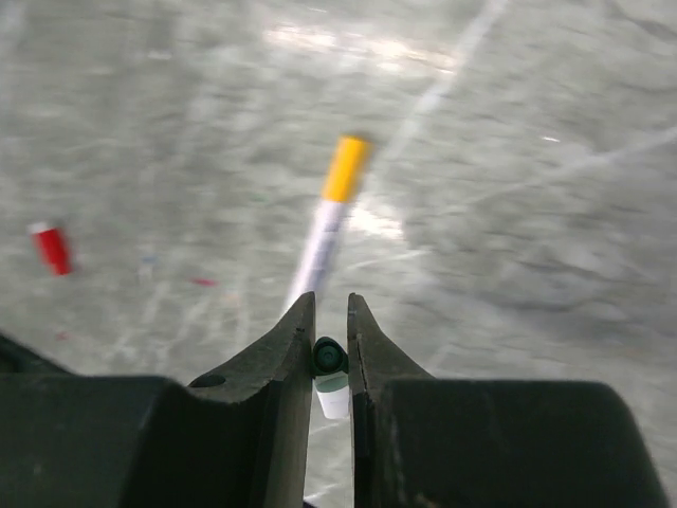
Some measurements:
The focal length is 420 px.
(1) Is the spot at pixel (341,167) nearer than 47 cm to the camera or not?
A: No
B: Yes
Solution: B
(2) Tell me if the spot at pixel (284,407) is beyond 10 cm from the camera.
A: No
B: Yes
Solution: A
(3) depth of the spot at pixel (419,175) relative to the spot at pixel (476,22), how much more
Solution: 2.5 cm
(4) How far away does the spot at pixel (472,62) sit from the point where this was shot?
A: 27.6 cm
B: 16.7 cm
Solution: B
(5) What depth would a depth sensor at the camera report for the spot at pixel (498,93)?
A: 51.1 cm
B: 89.6 cm
C: 29.1 cm
D: 16.6 cm
Solution: D
(6) Camera-to-spot at pixel (390,77) range?
A: 18.1 cm
B: 36.6 cm
C: 8.9 cm
D: 4.4 cm
Solution: A
